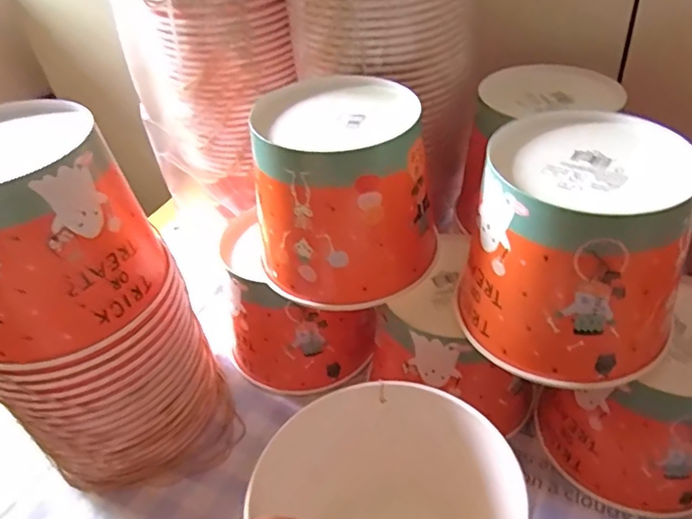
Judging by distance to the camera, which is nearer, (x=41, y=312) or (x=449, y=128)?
(x=41, y=312)

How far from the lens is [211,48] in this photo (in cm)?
55.8

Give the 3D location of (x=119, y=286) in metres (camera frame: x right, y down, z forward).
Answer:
(-0.165, 0.020, 0.423)

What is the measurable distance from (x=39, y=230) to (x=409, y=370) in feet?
0.946

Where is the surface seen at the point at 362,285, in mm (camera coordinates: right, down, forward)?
(14, 21, 449)

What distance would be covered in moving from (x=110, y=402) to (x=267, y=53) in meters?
0.355

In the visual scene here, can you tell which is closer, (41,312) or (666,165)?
(666,165)

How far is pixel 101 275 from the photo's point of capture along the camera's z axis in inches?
16.09

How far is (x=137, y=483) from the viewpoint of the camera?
0.509 metres

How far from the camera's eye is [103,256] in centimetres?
40.6

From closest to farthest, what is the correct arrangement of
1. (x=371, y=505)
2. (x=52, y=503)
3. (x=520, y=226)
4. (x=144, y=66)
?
(x=520, y=226), (x=371, y=505), (x=52, y=503), (x=144, y=66)

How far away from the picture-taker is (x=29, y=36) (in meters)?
1.223

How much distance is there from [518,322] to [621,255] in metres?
0.083

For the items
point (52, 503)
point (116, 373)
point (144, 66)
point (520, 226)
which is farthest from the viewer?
point (144, 66)

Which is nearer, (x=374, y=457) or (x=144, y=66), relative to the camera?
(x=374, y=457)

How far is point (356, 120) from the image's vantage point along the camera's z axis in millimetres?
442

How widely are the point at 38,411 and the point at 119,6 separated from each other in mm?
387

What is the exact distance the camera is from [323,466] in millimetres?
385

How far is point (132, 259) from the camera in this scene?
43.0cm

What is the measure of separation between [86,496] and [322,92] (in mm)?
403

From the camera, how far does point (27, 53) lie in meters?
1.262

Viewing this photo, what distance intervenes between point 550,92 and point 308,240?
0.971 ft

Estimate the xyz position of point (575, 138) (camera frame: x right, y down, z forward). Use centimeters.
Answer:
(16.1, -8.5, 38.7)
